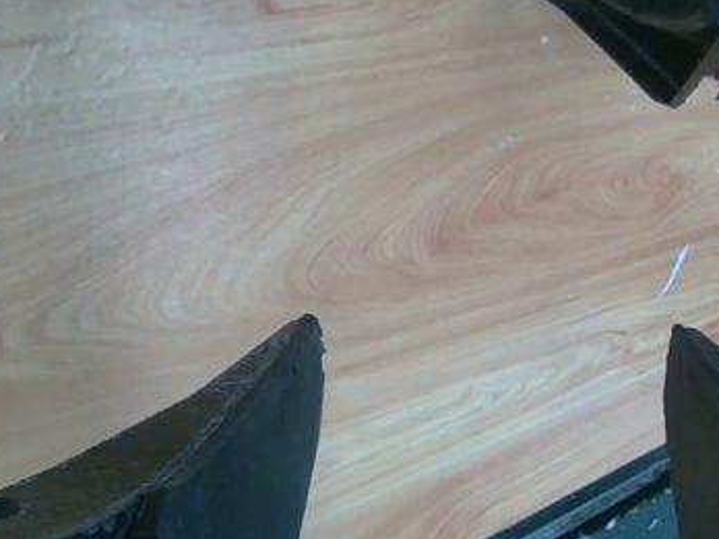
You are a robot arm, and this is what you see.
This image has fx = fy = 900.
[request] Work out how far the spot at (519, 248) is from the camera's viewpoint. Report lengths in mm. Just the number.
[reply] 369
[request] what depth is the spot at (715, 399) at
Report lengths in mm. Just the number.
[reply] 111
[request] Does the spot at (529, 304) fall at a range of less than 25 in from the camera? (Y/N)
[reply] Y
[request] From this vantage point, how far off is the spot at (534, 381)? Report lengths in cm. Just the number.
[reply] 40.6
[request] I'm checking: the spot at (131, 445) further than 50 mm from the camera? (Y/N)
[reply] Y
